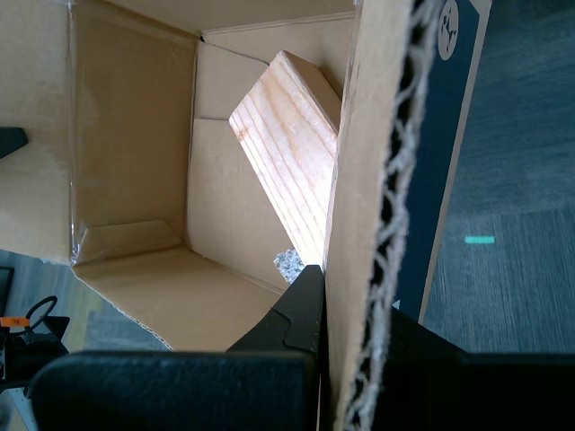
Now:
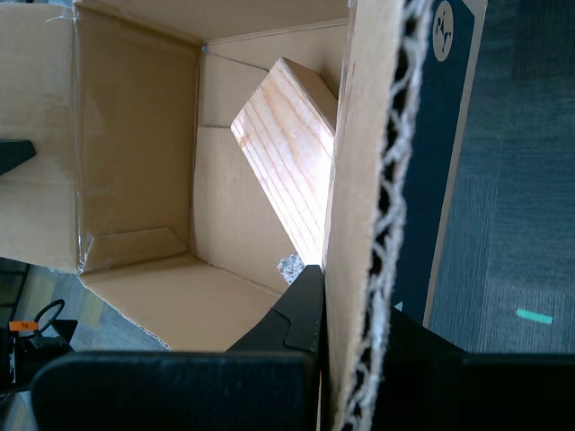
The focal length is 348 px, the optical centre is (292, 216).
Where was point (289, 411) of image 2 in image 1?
on the gripper
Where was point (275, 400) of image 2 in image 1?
on the gripper
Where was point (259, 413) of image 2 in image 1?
on the gripper
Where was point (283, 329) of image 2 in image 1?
on the gripper
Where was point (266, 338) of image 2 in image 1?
on the gripper
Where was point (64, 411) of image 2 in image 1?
on the gripper
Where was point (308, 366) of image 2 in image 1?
on the gripper
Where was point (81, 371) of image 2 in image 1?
on the gripper
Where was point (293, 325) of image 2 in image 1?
on the gripper
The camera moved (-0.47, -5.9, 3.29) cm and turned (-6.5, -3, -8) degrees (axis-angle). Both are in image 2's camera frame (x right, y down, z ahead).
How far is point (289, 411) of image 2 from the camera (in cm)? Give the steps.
Same point in image 1: it moves with the camera, so can't triangulate
Depth: about 3.5 cm
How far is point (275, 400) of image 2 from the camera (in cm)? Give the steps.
Same point in image 1: it moves with the camera, so can't triangulate
Depth: about 3.5 cm
